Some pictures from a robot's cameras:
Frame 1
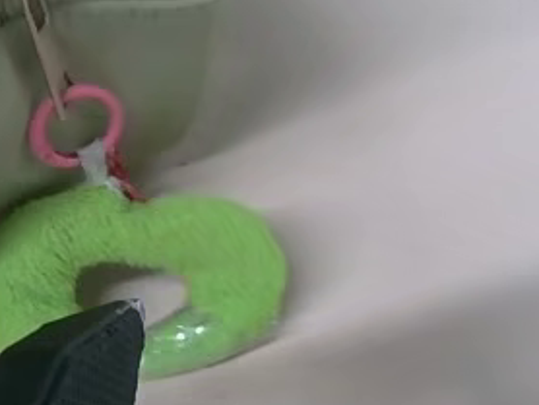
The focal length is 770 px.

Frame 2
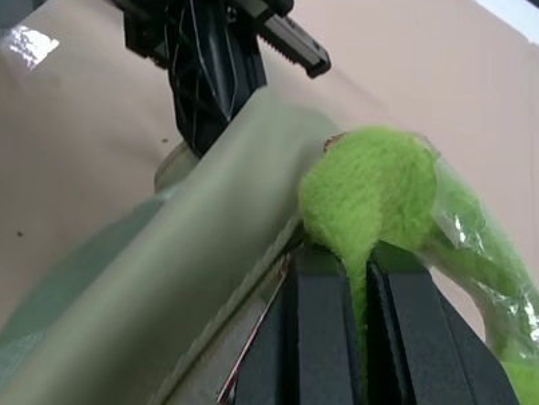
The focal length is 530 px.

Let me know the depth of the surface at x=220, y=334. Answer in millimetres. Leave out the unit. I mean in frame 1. 193
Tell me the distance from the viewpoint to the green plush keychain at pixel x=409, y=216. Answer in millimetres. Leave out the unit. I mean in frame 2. 100
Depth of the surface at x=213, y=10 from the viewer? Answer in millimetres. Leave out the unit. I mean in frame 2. 172
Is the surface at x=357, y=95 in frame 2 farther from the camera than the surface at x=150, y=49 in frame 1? yep
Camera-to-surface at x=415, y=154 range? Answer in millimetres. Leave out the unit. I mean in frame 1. 233
